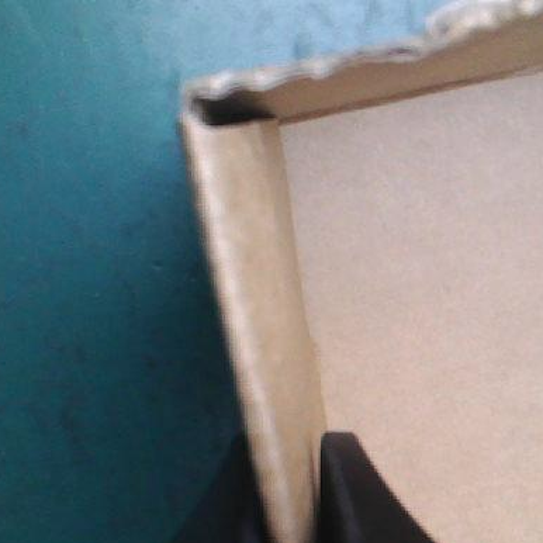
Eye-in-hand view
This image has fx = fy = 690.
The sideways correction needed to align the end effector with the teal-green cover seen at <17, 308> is 71 millimetres left.
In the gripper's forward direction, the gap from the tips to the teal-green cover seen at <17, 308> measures 67 millimetres.
